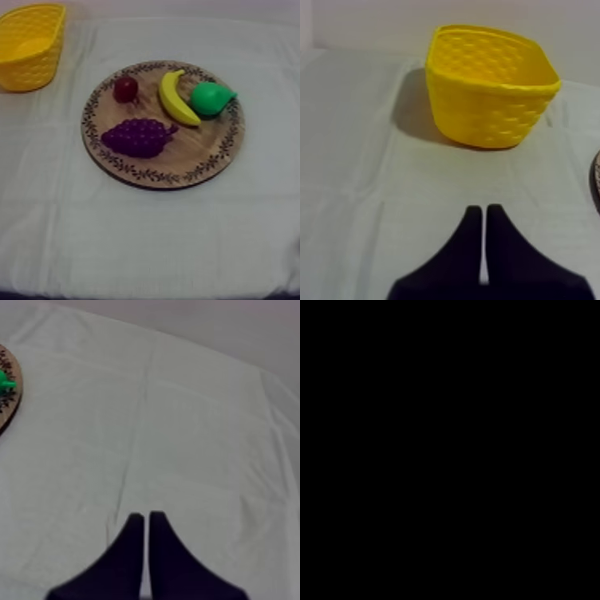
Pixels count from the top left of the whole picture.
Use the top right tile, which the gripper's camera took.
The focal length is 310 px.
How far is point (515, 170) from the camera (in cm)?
43.4
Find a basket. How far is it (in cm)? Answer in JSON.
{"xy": [491, 89], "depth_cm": 37.2}
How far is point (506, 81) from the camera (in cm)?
59.4
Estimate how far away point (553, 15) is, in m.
0.630
